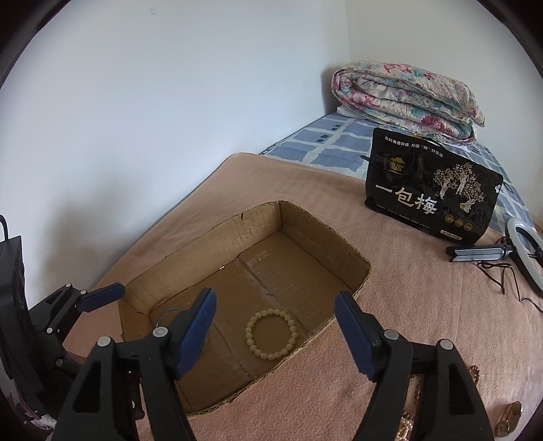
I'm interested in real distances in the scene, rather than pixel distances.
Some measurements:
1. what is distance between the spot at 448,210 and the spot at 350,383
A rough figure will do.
~11 in
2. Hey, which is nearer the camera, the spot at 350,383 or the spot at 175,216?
The spot at 350,383
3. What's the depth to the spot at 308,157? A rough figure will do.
~21 in
